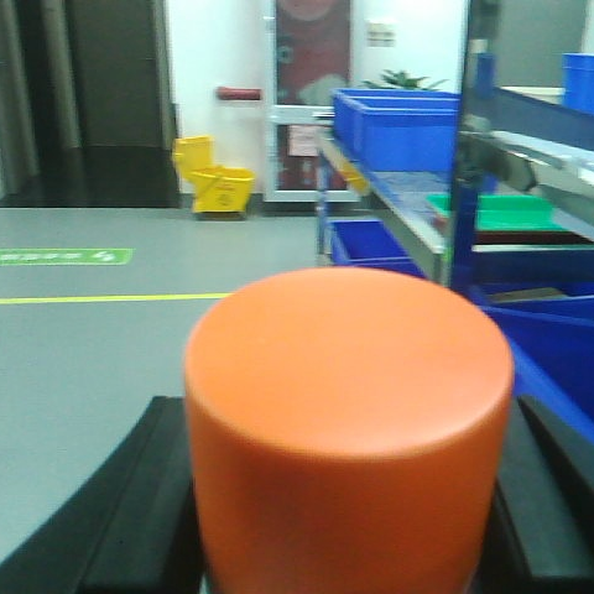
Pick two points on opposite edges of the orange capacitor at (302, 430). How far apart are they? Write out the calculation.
Physical size: about 4.4 cm
Edge pixels: (188, 430), (505, 430)
Apparent size = 505 - 188 = 317 px
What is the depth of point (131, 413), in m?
2.076
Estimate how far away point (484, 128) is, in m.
0.917
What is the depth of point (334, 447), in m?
0.074
